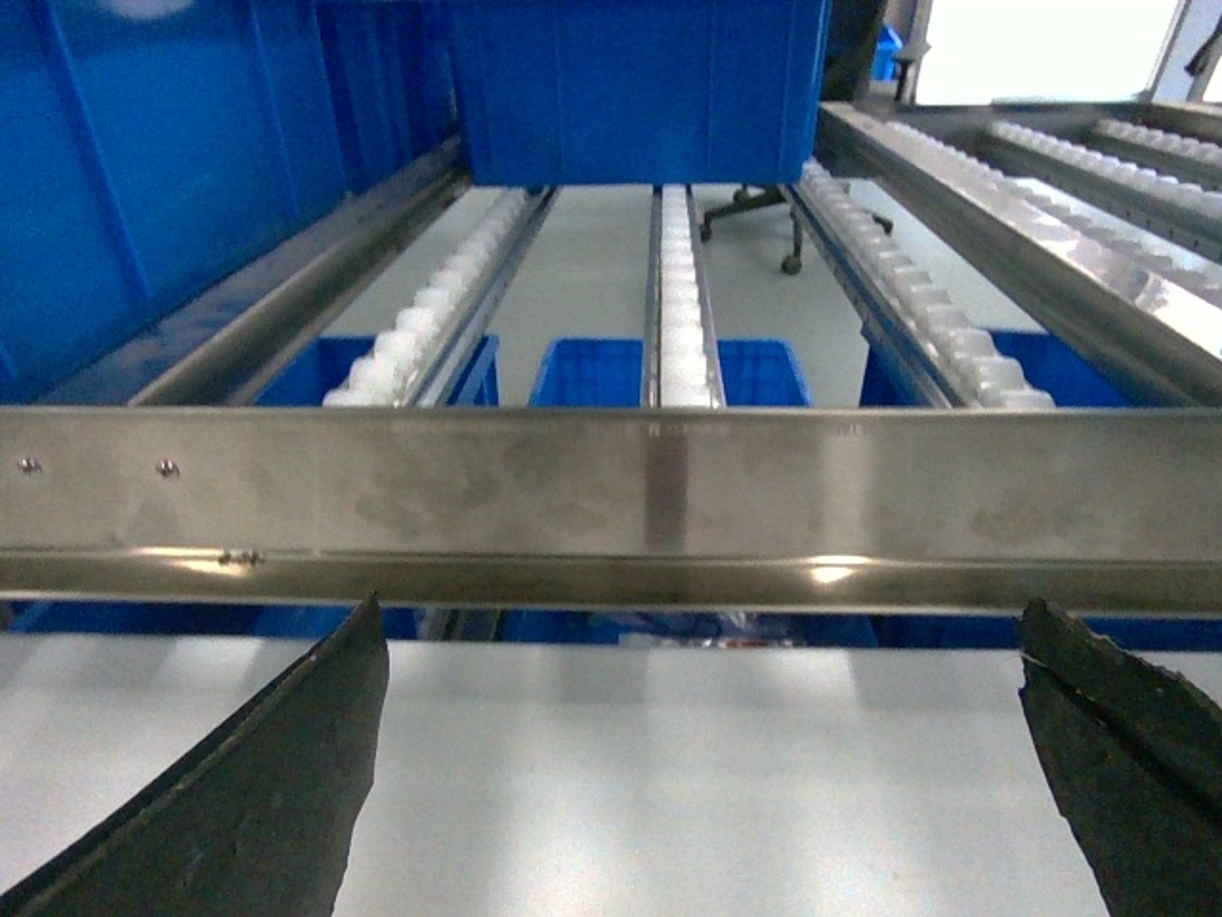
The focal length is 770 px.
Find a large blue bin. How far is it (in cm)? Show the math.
Location: (579, 90)
Edge pixels: (459, 92), (818, 92)
Size in the image = 818 - 459 = 359 px
Real size ≈ 32.5 cm
Depth = focal length · real size / size in the image = 770 · 32.5 / 359 = 69.7 cm
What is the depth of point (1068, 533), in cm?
28.9
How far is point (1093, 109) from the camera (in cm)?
111.5
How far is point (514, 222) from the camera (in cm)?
66.7
